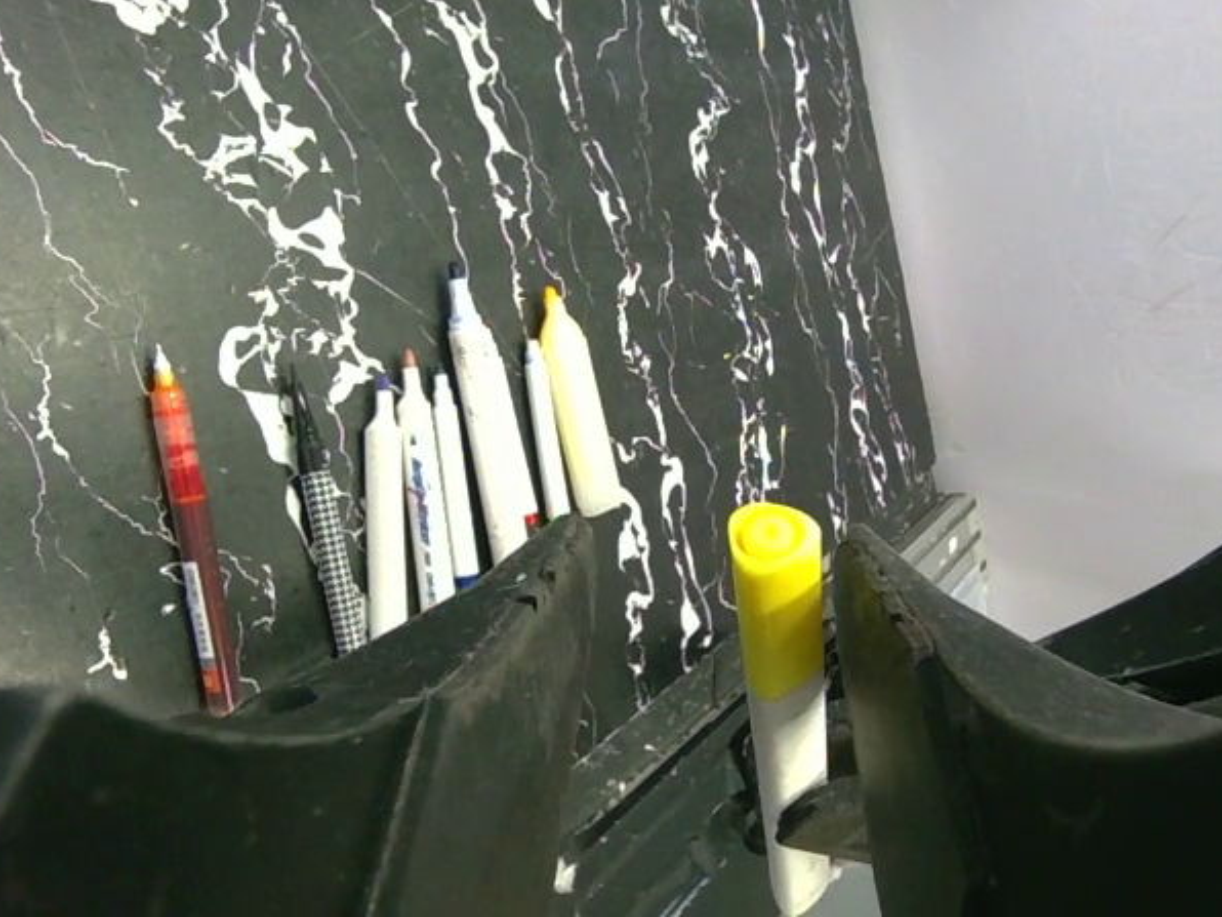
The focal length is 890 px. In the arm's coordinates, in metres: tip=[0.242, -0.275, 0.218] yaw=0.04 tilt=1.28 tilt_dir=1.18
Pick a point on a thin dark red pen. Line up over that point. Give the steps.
Thin dark red pen: pixel (181, 466)
Spot straight below the gripper: (174, 556)
Error right in the picture: about -0.003 m
Error up in the picture: about 0.026 m
Picture right, in the arm's axes = (cos(yaw), sin(yaw)) = (cos(0.04), sin(0.04)) = (0.999, 0.040)
Picture up, in the arm's axes = (-sin(yaw), cos(yaw)) = (-0.040, 0.999)
Move = error right * picture right + error up * picture up = -0.003 * (0.999, 0.040) + 0.026 * (-0.040, 0.999) = (-0.004, 0.026) m
Goal = tip + move = (0.242, -0.275) + (-0.004, 0.026) = (0.238, -0.249) m
Length of the move = sqrt((-0.004)^2 + 0.026^2) = 0.026 m
Already lined up (within 0.02 m)? 0.026 >= 0.02, so no
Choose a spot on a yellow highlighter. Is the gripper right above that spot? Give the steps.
Yellow highlighter: pixel (774, 538)
Spot straight below the gripper: (174, 556)
Error right in the picture: about -0.018 m, ignoring height (the point only appears right of the landing spot because of the viewpoint)
Error up in the picture: about -0.001 m
Picture right, in the arm's axes = (cos(yaw), sin(yaw)) = (cos(0.04), sin(0.04)) = (0.999, 0.040)
Picture up, in the arm's axes = (-sin(yaw), cos(yaw)) = (-0.040, 0.999)
Move = error right * picture right + error up * picture up = -0.018 * (0.999, 0.040) + (-0.001) * (-0.040, 0.999) = (-0.018, -0.002) m
Goal = tip + move = (0.242, -0.275) + (-0.018, -0.002) = (0.224, -0.277) m
Length of the move = sqrt((-0.018)^2 + (-0.002)^2) = 0.018 m
Lined up (within 0.02 m)? 0.018 < 0.02, so yes
